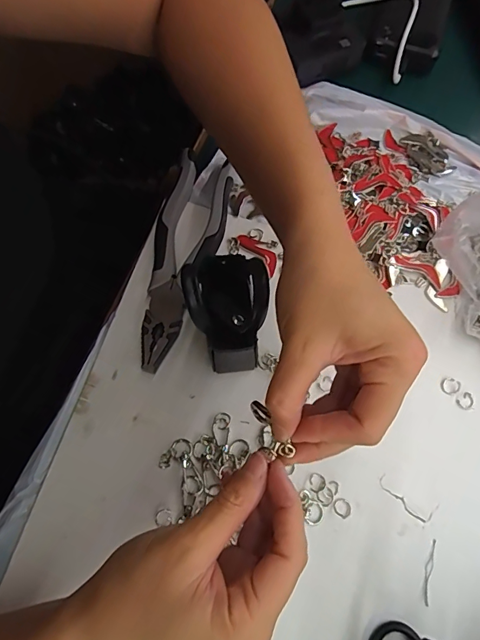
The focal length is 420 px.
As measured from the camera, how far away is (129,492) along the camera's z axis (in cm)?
29.8

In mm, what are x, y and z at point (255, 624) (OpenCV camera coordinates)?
(6, 129, 180)

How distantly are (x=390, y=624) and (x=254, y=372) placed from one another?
186 mm

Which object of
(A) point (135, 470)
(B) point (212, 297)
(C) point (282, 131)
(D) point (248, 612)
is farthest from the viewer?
(A) point (135, 470)

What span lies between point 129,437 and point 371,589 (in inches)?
7.70

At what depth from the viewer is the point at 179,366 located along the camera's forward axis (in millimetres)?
327

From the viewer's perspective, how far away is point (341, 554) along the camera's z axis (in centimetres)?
28.6

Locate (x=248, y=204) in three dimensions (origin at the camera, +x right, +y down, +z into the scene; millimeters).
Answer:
(8, -104, 374)

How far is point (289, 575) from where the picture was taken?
18.9cm

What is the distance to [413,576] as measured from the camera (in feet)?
0.928

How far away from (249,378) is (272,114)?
7.29 inches

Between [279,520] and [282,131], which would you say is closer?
[279,520]

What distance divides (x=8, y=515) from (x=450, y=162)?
18.44 inches

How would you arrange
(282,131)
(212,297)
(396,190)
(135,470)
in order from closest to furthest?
(282,131) < (212,297) < (135,470) < (396,190)

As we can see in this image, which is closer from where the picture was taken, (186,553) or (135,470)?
(186,553)

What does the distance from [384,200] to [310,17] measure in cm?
20.2

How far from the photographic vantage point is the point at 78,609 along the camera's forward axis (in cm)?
19.9

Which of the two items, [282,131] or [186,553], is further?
[282,131]

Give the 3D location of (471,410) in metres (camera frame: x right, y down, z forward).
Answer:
(0.176, 0.069, 0.318)

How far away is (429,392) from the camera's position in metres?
0.324

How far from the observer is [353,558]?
286 millimetres

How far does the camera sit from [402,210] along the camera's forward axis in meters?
0.367

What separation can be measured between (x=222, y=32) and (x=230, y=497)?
26.4 centimetres
